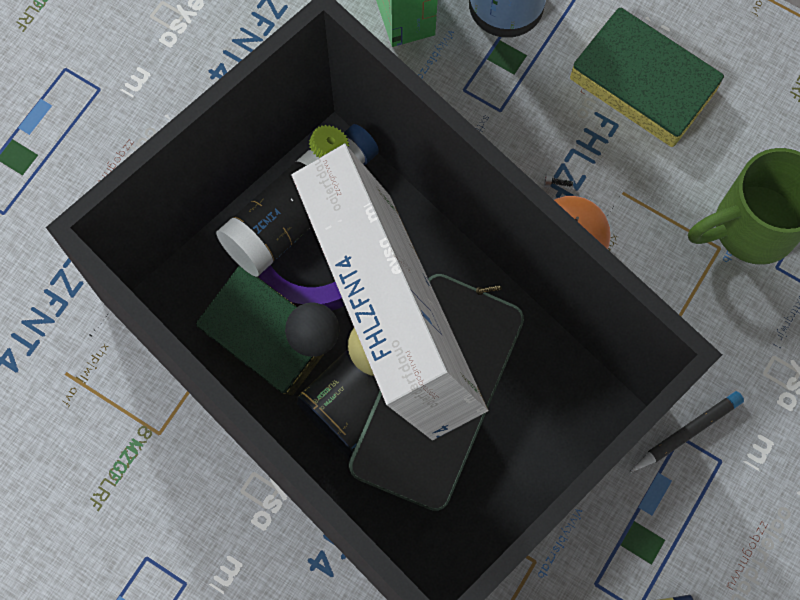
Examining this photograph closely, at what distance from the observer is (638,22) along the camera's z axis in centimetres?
106.5

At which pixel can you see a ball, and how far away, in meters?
(312, 329), 0.914 meters

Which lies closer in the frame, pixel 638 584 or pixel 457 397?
pixel 457 397

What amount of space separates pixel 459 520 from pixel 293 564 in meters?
0.130

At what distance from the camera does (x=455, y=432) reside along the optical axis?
90.8 centimetres

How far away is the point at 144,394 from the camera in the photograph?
99.8 centimetres

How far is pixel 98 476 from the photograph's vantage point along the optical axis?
979 mm

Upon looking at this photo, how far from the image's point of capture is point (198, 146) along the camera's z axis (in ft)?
3.007

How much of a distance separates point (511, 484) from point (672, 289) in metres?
0.208

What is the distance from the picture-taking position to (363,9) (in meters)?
1.099

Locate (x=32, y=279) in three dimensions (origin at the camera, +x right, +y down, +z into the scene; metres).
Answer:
(-0.297, -0.017, 1.025)

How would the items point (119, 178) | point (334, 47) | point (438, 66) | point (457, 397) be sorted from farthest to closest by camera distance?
point (438, 66) > point (334, 47) > point (119, 178) > point (457, 397)

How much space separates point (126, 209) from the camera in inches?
35.55

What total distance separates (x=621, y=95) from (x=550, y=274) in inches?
7.65

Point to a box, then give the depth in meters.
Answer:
[388,295], 0.785 meters

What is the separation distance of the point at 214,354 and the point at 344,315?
107 mm

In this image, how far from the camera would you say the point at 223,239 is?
3.121ft

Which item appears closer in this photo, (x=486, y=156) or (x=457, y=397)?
(x=457, y=397)

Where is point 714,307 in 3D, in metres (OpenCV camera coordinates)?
(0.253, 0.006, 1.020)
